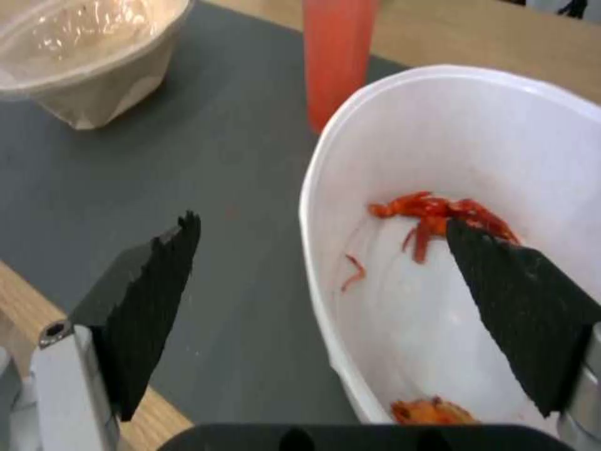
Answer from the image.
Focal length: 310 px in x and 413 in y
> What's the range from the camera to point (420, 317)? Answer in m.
0.235m.
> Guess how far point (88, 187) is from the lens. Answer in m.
0.302m.
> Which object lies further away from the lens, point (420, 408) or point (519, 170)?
Point (519, 170).
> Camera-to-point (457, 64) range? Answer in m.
0.411m.
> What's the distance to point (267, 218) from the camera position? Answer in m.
0.281m.
